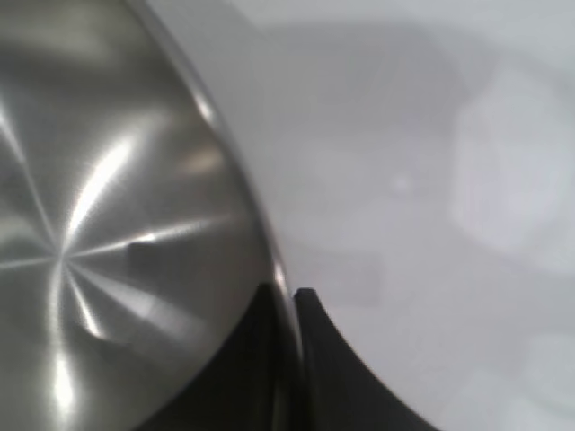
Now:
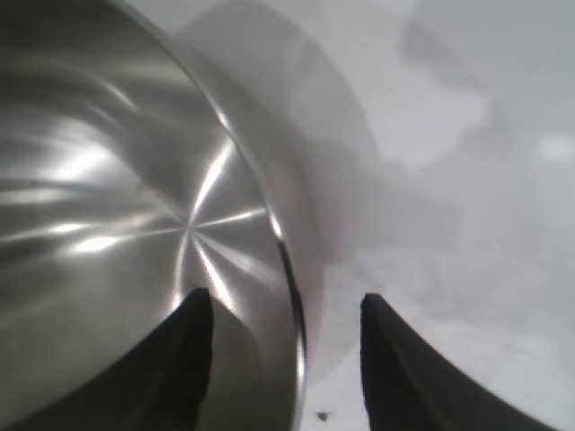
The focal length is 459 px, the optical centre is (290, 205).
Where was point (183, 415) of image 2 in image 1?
on the gripper
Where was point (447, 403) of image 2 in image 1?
on the gripper
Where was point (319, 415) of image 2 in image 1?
out of view
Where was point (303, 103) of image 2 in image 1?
out of view
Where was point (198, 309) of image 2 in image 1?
on the gripper
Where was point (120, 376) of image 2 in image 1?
on the gripper
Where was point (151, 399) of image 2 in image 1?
on the gripper
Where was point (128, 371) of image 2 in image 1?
on the gripper
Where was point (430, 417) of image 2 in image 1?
on the gripper
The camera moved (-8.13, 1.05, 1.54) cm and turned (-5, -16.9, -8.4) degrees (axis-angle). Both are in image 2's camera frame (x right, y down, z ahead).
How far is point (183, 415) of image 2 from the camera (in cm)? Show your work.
Same point in image 1: it moves with the camera, so can't triangulate
Depth by eye ≈ 9.6 cm
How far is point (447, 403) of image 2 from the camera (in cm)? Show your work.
Same point in image 1: it moves with the camera, so can't triangulate
Depth by eye ≈ 7.4 cm
